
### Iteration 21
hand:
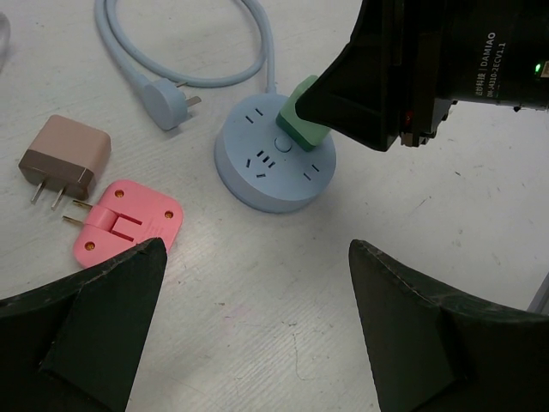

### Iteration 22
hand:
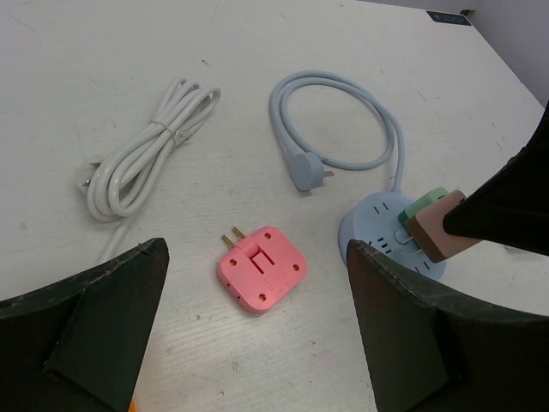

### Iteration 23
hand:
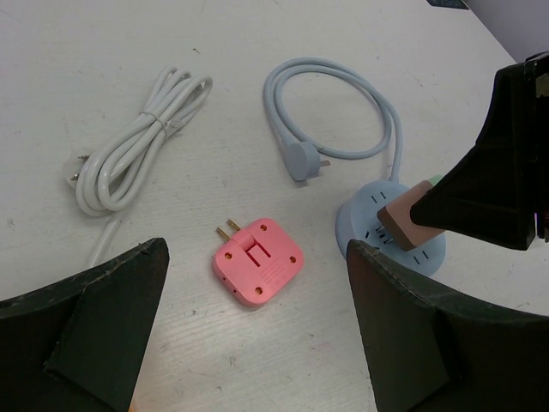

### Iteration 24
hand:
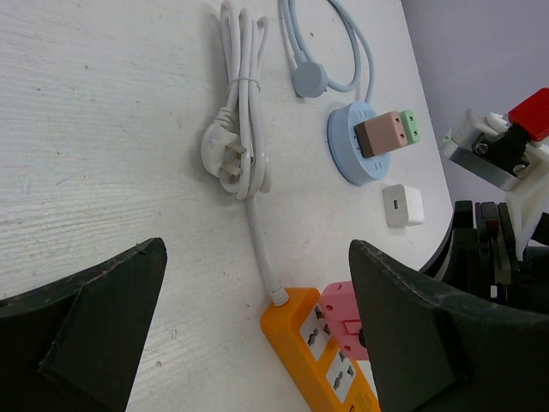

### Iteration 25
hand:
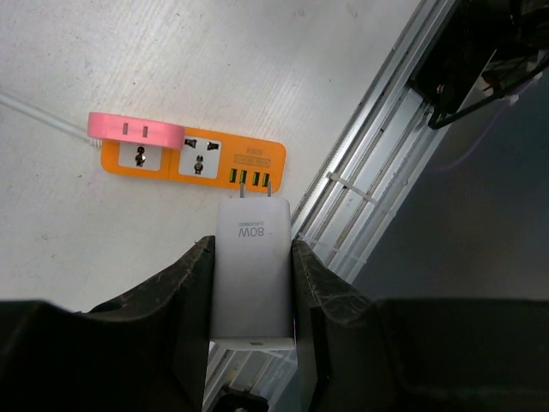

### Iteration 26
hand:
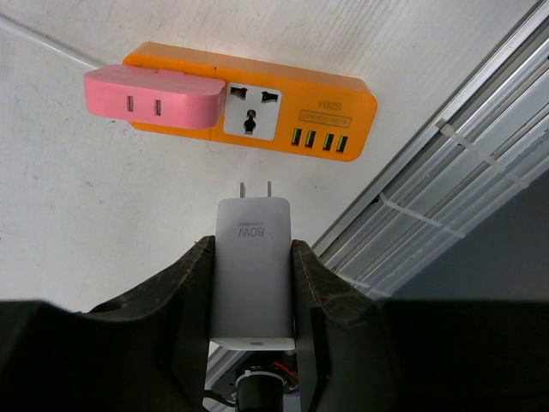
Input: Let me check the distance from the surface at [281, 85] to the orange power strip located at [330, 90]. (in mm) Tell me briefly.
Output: ~30 mm
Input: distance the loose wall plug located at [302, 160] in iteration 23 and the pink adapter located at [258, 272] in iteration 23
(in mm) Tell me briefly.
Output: 116 mm
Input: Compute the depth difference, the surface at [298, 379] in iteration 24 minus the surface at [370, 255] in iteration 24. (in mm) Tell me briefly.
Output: 160 mm more distance.
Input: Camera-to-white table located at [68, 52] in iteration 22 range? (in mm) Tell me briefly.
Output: Approximately 347 mm.
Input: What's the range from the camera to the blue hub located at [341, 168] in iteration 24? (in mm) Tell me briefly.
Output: Looks like 398 mm.
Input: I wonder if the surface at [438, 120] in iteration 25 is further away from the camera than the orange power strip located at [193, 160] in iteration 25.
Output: Yep.
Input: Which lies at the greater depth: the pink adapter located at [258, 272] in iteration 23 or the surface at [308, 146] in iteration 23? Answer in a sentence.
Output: The surface at [308, 146] in iteration 23, it's more distant.
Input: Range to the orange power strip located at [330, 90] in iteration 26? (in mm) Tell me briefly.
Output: 206 mm or so.
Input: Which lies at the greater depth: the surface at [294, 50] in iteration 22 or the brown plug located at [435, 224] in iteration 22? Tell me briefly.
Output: Farther: the surface at [294, 50] in iteration 22
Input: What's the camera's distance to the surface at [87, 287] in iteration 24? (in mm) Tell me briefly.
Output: Roughly 89 mm from the viewpoint.
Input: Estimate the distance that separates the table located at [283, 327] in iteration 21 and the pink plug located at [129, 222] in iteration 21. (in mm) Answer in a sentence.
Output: It's about 135 mm.
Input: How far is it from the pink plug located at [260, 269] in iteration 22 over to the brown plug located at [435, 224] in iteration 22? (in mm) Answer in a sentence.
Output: It comes to 141 mm.
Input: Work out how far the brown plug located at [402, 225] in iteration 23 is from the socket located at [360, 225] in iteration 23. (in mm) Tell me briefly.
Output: Straight line: 42 mm.
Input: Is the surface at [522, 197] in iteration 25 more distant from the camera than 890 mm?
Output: Nope.
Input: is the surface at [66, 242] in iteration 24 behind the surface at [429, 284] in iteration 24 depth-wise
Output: Yep.
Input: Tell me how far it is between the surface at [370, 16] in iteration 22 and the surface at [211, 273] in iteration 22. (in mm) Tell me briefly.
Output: Close to 533 mm.
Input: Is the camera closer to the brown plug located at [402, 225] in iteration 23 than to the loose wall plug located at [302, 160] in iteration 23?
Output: Yep.
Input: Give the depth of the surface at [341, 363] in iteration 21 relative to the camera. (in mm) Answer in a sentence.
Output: It's 261 mm away.
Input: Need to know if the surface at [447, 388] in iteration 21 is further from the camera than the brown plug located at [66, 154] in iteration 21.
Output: Nope.
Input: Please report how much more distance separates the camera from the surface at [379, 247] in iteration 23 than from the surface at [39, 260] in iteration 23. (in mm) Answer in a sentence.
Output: My estimate is 54 mm.
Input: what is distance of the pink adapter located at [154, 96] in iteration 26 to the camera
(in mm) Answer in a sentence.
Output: I'd say 153 mm.
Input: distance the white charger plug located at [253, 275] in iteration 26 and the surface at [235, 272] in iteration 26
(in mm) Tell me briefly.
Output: Best guess: 7 mm.
